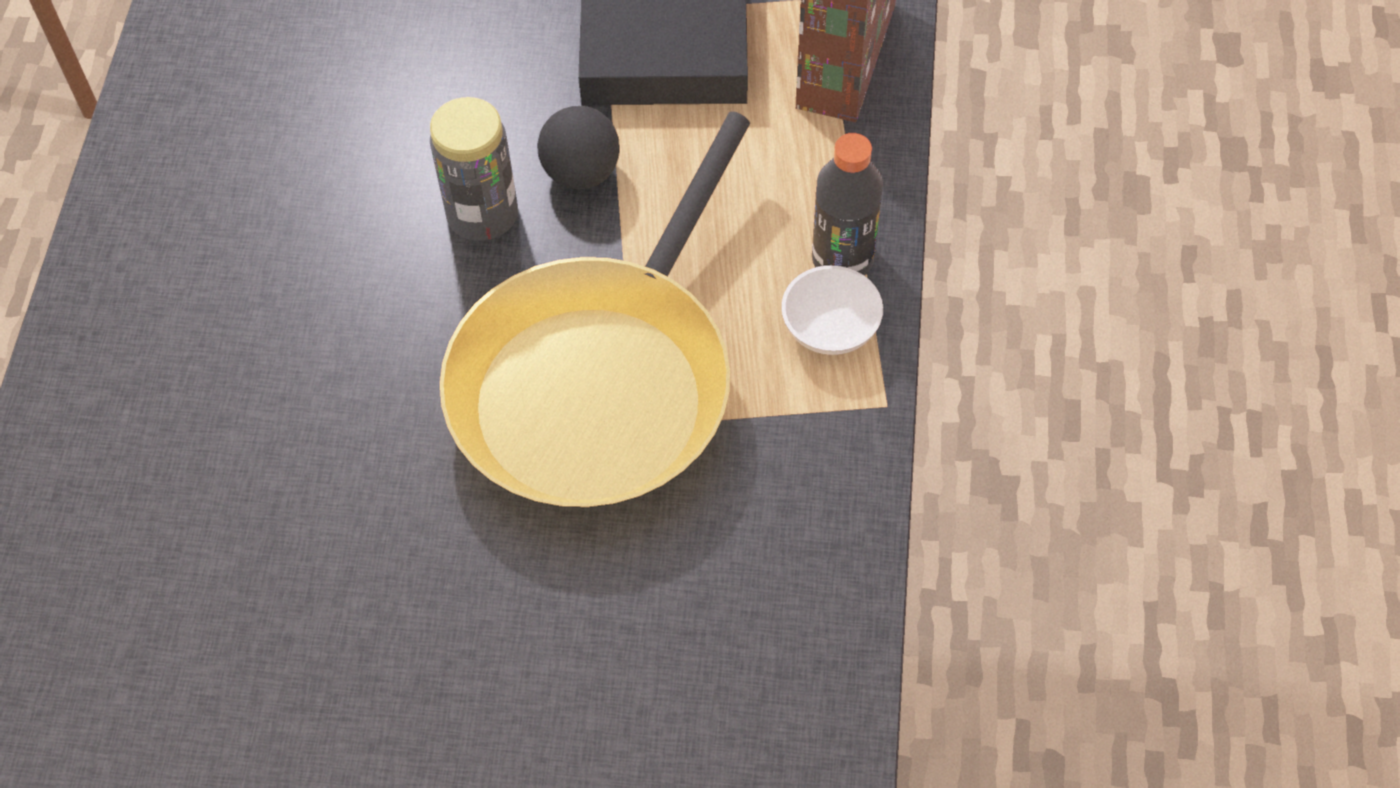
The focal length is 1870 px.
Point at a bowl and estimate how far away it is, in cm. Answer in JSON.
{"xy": [832, 309], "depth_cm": 162.5}
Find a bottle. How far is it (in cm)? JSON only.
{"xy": [847, 207], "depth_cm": 155.0}
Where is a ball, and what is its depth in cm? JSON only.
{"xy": [578, 147], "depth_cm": 164.1}
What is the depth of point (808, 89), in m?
1.714
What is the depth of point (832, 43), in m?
1.651
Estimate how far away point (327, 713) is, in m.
1.448
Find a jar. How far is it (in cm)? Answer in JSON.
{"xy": [473, 168], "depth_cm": 157.6}
